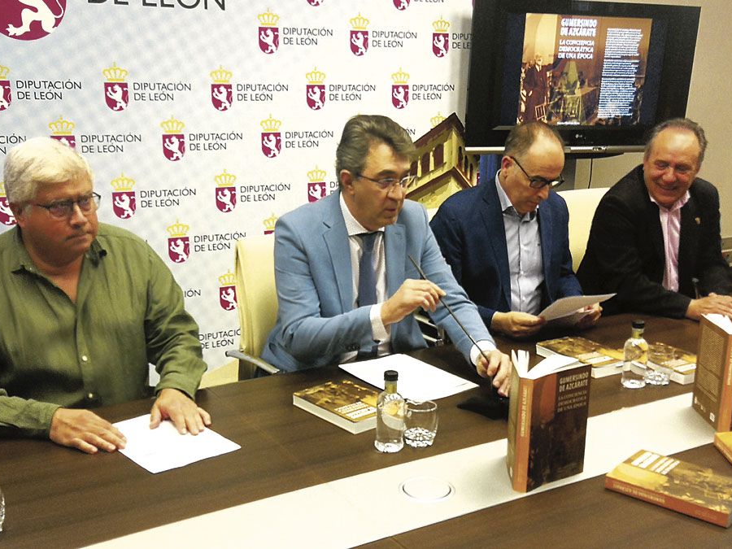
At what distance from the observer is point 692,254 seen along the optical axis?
2.94m

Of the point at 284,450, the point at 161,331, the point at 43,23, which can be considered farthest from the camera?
the point at 43,23

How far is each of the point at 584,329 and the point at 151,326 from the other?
1304 millimetres

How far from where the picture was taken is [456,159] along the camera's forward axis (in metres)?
4.29

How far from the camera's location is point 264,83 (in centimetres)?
363

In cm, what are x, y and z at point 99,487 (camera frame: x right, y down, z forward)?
(-49, 39, 137)

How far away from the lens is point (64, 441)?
1.52m

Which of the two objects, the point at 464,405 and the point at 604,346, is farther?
the point at 604,346

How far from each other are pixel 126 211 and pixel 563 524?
8.68 feet

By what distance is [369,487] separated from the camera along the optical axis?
4.56 ft

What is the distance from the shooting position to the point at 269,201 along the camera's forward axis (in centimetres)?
376

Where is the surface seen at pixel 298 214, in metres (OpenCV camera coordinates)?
(-0.20, -0.18, 2.20)

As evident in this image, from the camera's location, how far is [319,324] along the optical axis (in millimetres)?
2041

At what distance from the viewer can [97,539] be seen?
1.22 meters

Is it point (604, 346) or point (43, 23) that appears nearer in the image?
point (604, 346)

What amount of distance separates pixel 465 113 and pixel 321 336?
8.19ft

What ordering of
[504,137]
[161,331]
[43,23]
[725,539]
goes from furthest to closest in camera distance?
[504,137], [43,23], [161,331], [725,539]

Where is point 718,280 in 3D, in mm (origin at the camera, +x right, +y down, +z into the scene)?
(1384, 22, 2956)

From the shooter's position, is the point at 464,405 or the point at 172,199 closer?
the point at 464,405

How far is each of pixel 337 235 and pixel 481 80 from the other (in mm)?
2229

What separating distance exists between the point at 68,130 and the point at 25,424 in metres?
1.99

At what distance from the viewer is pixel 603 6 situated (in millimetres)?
4230

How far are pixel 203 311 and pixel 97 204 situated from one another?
1.82 m
